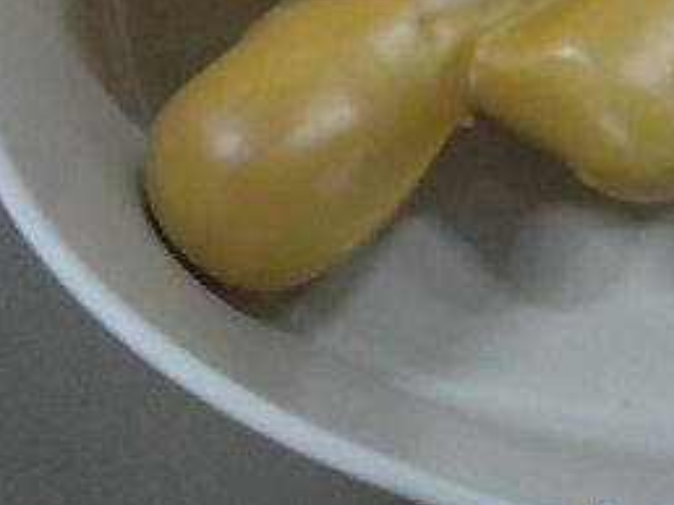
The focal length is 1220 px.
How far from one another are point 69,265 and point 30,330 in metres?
0.062

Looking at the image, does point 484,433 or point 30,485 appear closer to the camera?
point 484,433

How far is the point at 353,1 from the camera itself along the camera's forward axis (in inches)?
6.49

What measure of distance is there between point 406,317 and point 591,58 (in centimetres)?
5.1

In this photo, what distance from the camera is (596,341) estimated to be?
0.597ft

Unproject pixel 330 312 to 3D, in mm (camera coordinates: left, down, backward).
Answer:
(1, 9, -187)

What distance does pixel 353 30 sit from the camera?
0.533ft

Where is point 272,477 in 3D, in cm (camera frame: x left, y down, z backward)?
(1.0, 3.5, -19.2)

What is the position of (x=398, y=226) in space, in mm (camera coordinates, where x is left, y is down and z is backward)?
(-10, -4, -189)

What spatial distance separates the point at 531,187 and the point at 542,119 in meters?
0.026

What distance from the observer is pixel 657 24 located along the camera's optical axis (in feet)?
0.517

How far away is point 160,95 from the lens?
0.634 ft

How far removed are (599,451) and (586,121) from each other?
46 millimetres

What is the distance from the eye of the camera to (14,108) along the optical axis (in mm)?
155

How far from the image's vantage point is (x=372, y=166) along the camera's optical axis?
0.163 m

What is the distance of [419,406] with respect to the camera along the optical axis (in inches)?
6.77

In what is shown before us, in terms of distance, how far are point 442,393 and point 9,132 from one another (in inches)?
2.86

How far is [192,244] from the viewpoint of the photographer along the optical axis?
16.6 centimetres

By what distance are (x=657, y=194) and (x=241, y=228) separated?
0.057 m

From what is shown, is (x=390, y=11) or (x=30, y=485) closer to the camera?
(x=390, y=11)
